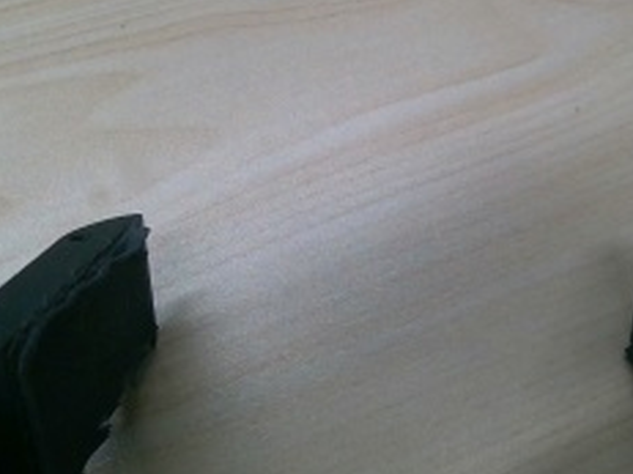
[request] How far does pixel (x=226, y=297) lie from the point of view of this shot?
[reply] around 4.5 inches
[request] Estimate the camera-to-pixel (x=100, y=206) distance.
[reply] around 4.8 inches
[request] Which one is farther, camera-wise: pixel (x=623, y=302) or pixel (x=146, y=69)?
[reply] pixel (x=146, y=69)
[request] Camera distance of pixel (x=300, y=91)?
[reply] around 5.2 inches
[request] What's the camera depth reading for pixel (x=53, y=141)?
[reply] around 5.1 inches
